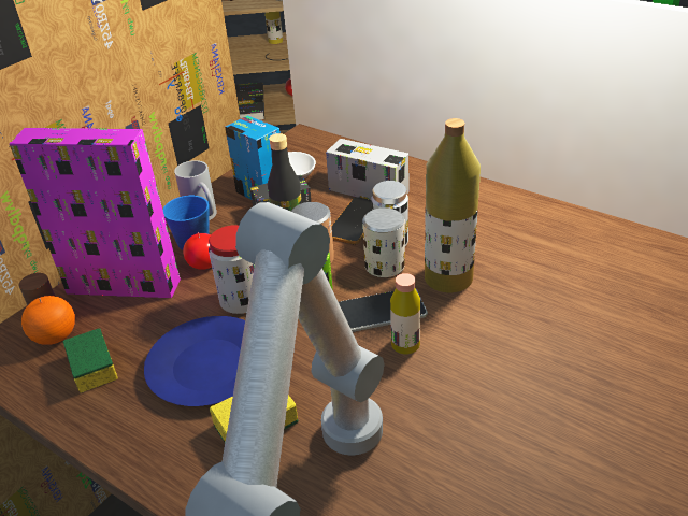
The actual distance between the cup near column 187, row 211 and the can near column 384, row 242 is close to 0.4 metres.
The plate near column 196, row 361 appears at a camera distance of 1.2 metres.
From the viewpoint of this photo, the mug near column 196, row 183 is 1.4 metres away.
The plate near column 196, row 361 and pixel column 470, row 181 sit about 0.5 metres from each other.
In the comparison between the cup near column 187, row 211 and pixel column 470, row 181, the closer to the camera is pixel column 470, row 181.
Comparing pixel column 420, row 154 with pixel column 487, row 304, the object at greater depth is pixel column 420, row 154.
